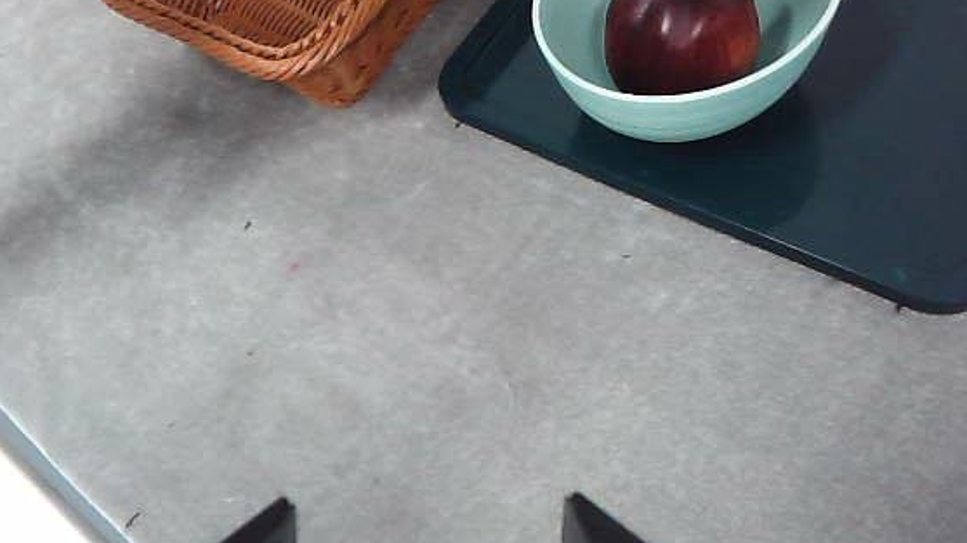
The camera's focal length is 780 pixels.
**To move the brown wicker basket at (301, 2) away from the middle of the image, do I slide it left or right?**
Left

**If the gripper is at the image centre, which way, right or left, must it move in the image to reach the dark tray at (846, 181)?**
Right

